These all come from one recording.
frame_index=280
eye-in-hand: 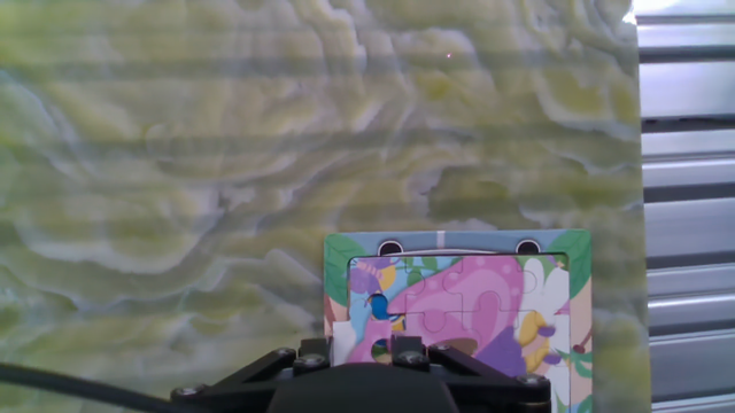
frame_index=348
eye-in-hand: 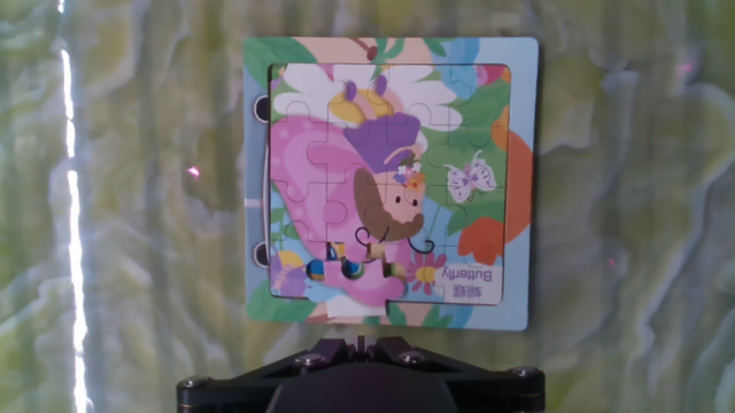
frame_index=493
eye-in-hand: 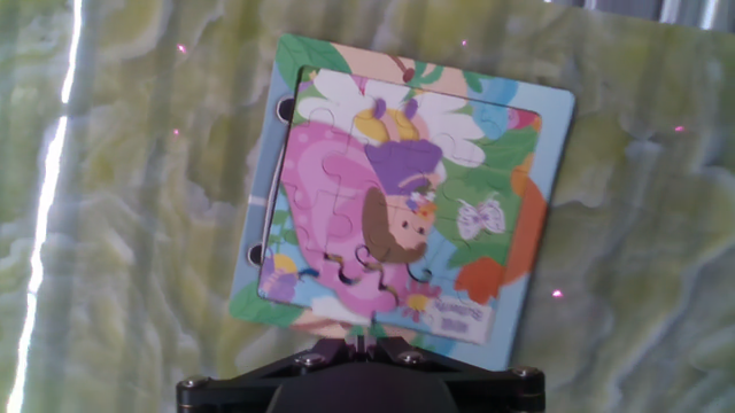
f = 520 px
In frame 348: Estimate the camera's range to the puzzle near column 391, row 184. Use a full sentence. The scene depth at the puzzle near column 391, row 184 is 0.267 meters.
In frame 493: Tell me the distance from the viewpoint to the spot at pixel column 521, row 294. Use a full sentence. The depth of the spot at pixel column 521, row 294 is 0.271 meters.
